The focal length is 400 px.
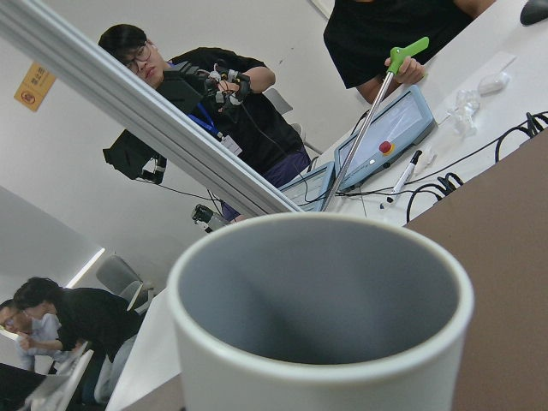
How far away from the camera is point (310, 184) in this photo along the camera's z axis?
1204 mm

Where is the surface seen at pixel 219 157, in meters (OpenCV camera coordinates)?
(-0.079, -0.067, 0.564)

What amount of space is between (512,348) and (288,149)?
129.2 cm

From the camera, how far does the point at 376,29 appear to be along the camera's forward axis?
1.288 m

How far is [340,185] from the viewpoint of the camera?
1.068m

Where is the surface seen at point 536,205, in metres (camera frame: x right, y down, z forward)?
(0.322, 0.002, 0.487)

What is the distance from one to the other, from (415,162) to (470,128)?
0.131m

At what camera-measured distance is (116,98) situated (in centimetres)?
52.6

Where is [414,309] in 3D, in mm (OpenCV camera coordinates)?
(48, 36, 137)

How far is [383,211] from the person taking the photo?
89.0cm

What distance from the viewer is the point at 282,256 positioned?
0.149 metres

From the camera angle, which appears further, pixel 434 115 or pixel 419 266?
pixel 434 115

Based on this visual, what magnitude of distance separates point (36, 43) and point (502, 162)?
647 millimetres

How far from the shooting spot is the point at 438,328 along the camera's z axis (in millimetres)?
126

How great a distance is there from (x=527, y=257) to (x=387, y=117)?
69.6cm

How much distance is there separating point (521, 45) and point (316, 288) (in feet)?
3.186

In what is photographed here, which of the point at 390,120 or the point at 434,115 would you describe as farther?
the point at 390,120

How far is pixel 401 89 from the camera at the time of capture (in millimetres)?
1143

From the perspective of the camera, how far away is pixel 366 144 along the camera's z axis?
3.573 ft

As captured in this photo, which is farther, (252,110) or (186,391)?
(252,110)

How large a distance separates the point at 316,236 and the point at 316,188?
1.016 metres

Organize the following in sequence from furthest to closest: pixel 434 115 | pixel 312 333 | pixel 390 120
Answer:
pixel 390 120, pixel 434 115, pixel 312 333

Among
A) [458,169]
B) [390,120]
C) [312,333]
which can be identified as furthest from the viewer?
[390,120]
